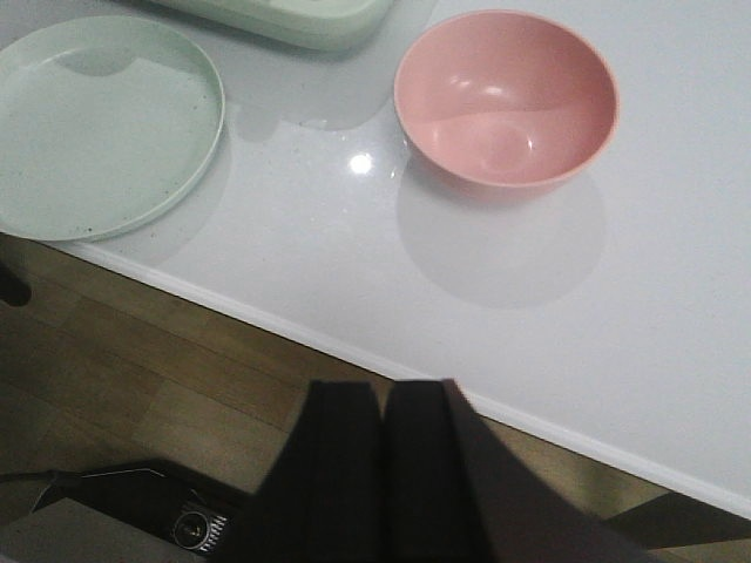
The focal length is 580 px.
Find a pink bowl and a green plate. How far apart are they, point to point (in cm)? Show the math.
Pink bowl: pixel (507, 99), depth ≈ 40.0 cm
Green plate: pixel (113, 99), depth ≈ 41.6 cm
Gap in the image plane ≈ 27.8 cm
Depth gap = 41.6 - 40.0 = 1.6 cm
Straight-line distance = sqrt(gap in the image plane^2 + depth gap^2) = sqrt(27.8^2 + 1.6^2) = 27.8 cm
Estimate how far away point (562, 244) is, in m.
0.373
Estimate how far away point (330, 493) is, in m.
0.077
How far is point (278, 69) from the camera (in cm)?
43.2
